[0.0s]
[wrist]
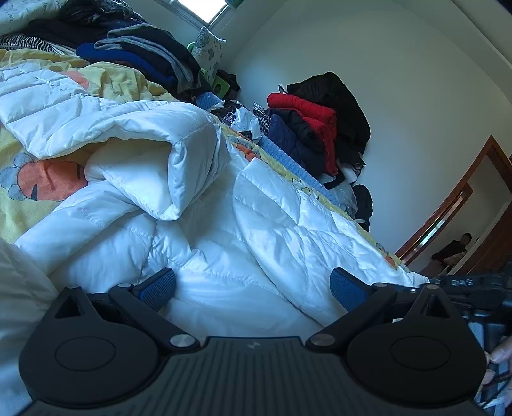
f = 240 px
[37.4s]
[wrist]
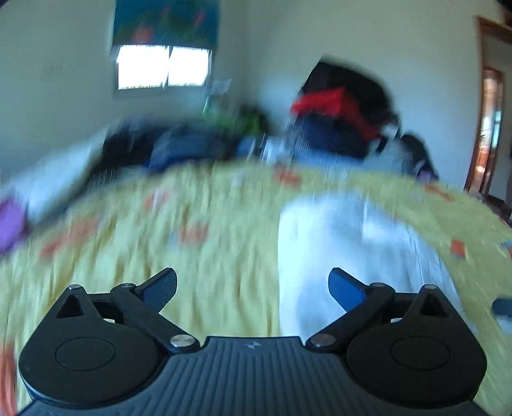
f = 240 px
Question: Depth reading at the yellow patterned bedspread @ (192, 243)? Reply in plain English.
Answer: From the viewpoint of this photo, the yellow patterned bedspread @ (192, 243) is 0.40 metres away.

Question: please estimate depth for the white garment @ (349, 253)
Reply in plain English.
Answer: The camera is separated from the white garment @ (349, 253) by 0.26 metres.

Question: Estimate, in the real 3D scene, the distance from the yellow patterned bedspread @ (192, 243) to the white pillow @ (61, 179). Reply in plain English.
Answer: As the crow flies, the yellow patterned bedspread @ (192, 243) to the white pillow @ (61, 179) is 0.62 metres.

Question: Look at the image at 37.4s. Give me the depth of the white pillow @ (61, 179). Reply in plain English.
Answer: The estimated depth of the white pillow @ (61, 179) from the camera is 0.62 metres.

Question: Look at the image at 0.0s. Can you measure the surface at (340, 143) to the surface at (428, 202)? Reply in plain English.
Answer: From the surface at (340, 143) to the surface at (428, 202) it is 1.05 metres.

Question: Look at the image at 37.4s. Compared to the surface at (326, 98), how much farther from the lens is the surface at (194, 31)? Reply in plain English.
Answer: Measured from the camera, the surface at (194, 31) sits behind the surface at (326, 98) by 0.31 metres.

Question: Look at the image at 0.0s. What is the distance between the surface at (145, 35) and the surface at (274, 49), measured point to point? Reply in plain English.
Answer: The distance from the surface at (145, 35) to the surface at (274, 49) is 2.21 metres.

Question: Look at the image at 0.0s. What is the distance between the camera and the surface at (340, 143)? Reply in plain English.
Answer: Relative to the camera, the surface at (340, 143) sits at a depth of 1.54 metres.

